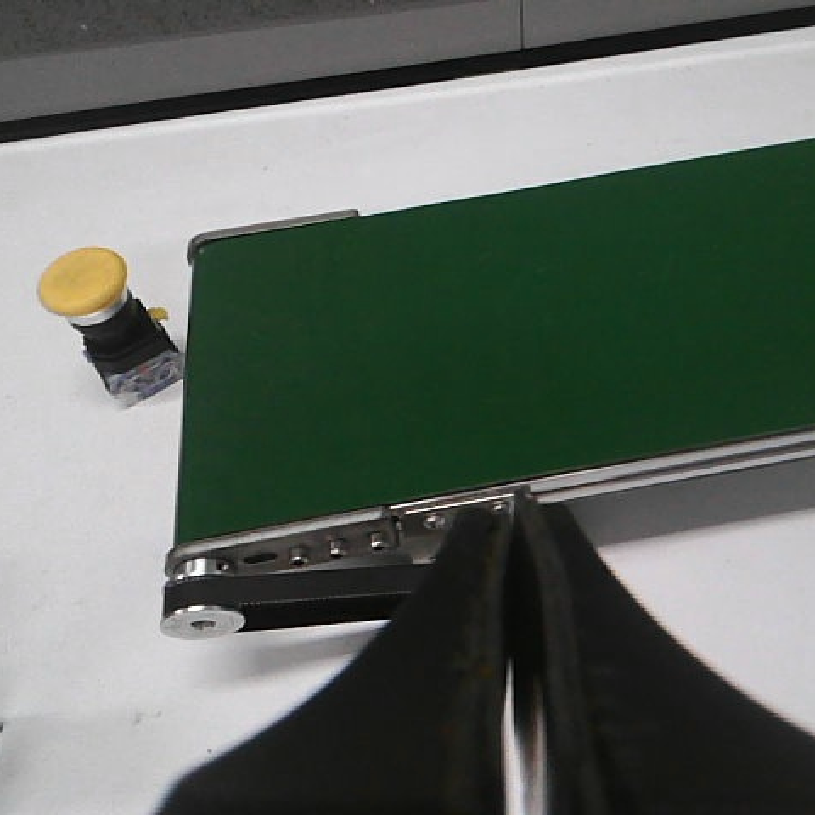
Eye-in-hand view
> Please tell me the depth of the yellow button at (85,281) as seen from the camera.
36.9 centimeters
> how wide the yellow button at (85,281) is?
3.7 centimeters
